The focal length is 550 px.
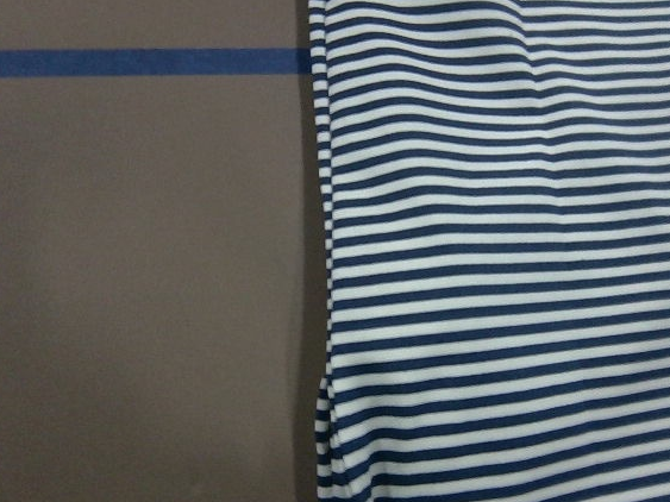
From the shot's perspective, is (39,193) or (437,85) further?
(437,85)

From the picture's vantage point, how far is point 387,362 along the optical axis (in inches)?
6.68

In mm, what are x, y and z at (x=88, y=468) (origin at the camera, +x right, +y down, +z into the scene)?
(-72, 63, 158)

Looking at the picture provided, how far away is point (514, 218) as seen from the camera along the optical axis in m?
0.193

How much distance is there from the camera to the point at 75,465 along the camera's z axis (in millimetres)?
158

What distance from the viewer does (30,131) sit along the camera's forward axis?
0.594 ft

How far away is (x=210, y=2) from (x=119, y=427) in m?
0.148

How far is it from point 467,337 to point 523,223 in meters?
0.047

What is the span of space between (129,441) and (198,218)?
72mm

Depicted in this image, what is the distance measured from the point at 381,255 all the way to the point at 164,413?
0.273 ft

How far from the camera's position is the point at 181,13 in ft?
0.651

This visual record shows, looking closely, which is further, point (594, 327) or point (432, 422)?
point (594, 327)

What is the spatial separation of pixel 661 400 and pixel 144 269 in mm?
175

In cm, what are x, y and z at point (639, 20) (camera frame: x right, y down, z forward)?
(12.2, -9.2, 22.5)

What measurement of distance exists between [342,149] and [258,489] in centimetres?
11.1

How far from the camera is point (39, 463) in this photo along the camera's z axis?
0.157 m

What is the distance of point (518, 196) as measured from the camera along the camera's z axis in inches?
7.72

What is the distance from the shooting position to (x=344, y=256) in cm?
18.0

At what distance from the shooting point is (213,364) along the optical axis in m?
0.170

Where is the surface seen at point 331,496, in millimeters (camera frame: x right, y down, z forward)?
(-1, 72, 161)

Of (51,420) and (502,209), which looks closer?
(51,420)
